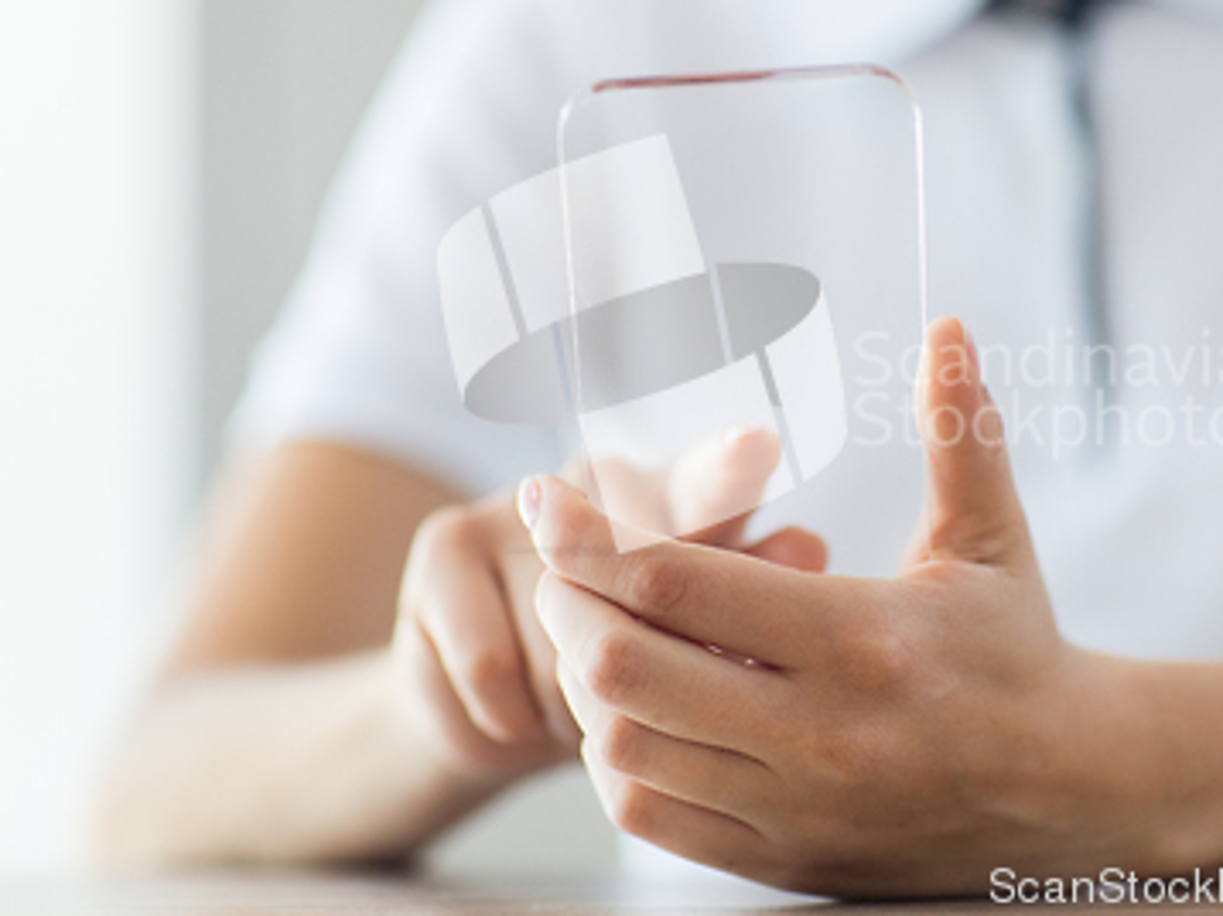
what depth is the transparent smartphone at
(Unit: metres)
0.46m
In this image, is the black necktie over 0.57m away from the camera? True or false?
true
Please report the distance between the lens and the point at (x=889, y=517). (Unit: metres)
0.48m
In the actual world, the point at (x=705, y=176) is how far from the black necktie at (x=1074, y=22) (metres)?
0.32m
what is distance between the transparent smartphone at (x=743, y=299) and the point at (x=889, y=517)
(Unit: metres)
0.06m
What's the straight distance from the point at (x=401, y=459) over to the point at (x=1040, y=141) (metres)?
0.22m
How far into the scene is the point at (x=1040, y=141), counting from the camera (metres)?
0.75m
